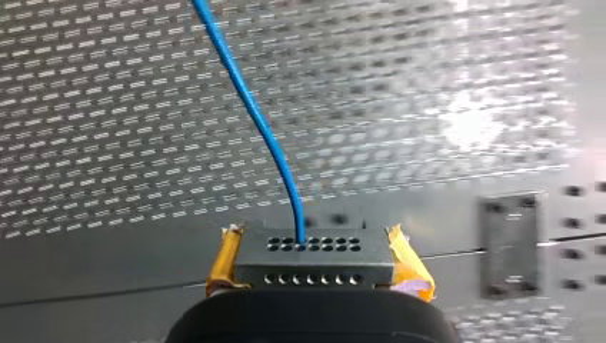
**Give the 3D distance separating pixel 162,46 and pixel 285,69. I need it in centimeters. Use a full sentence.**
From pixel 162,46 to pixel 285,69 it is 10.9 centimeters.

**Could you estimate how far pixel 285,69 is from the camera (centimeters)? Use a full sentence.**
From the lens, pixel 285,69 is about 37.8 centimeters away.

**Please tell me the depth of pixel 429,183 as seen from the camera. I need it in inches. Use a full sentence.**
Pixel 429,183 is at a depth of 15.4 inches.

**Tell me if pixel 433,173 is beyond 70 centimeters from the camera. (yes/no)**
No

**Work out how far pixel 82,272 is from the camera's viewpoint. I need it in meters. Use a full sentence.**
Pixel 82,272 has a depth from the camera of 0.414 meters.

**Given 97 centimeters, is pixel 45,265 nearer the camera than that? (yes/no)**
Yes

